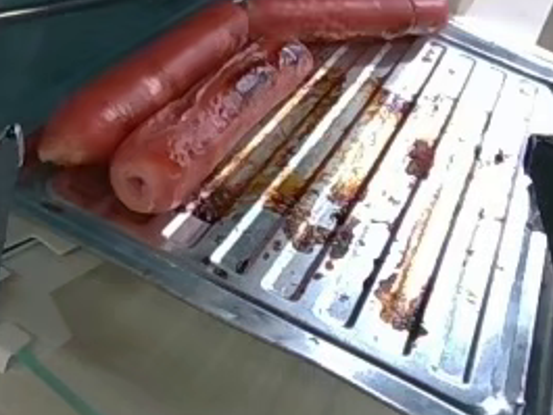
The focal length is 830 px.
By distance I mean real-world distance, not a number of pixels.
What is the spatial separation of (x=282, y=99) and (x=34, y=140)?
105 millimetres

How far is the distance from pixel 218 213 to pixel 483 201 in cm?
11.2

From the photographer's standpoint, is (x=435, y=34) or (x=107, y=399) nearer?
(x=107, y=399)

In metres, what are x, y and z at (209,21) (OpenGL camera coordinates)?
(-0.024, 0.067, -0.292)

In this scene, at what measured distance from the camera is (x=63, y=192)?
22.0 cm

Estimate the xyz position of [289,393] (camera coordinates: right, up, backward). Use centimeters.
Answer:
(0.3, -5.7, -26.4)

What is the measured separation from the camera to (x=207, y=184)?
0.249 metres

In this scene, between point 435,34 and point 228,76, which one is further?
point 435,34

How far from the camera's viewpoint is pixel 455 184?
0.309 metres

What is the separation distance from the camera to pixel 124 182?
22.3 centimetres

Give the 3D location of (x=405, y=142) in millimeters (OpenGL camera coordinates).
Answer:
(50, 26, -322)

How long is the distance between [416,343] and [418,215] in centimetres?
6.7

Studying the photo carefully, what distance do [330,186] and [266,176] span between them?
0.025 meters

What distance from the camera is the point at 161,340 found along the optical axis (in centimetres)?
26.0

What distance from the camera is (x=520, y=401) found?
219 millimetres

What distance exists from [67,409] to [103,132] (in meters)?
0.076

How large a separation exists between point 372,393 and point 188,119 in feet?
0.317

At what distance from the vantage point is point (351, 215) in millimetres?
270

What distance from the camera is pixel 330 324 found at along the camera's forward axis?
0.221 metres

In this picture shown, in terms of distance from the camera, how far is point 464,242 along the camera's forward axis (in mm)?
277
